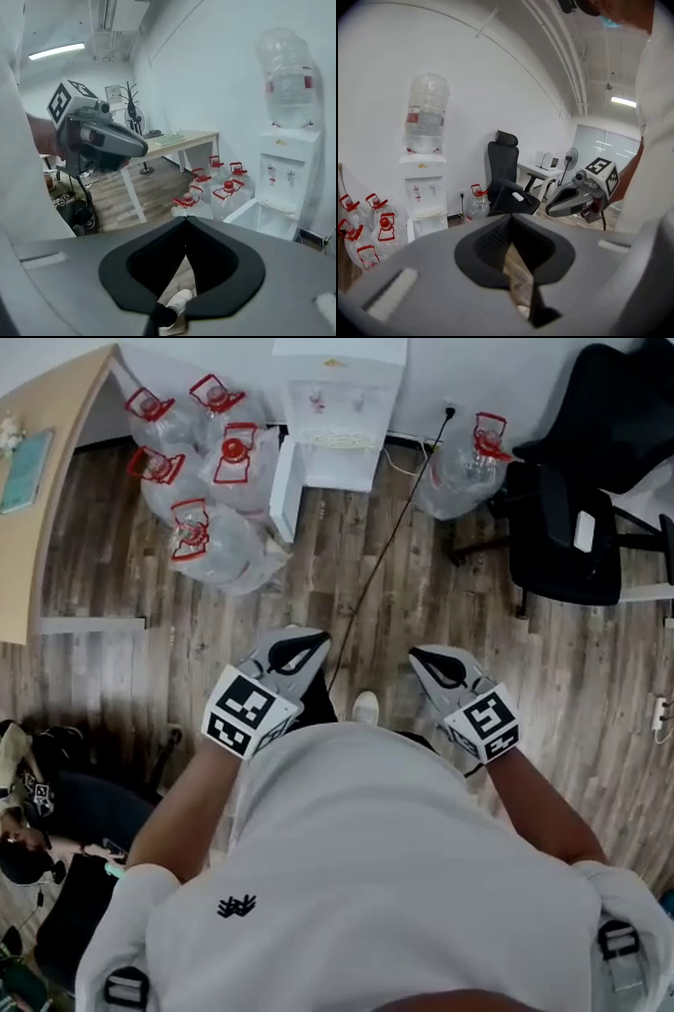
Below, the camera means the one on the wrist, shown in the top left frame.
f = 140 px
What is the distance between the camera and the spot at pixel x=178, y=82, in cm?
164.5
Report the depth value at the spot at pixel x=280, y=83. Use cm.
42.1
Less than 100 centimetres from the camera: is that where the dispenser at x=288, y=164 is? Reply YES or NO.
YES
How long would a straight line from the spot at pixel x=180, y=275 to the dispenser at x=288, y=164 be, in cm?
96.8
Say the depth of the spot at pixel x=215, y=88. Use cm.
110.7
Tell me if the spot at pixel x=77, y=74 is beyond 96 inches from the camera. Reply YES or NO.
YES
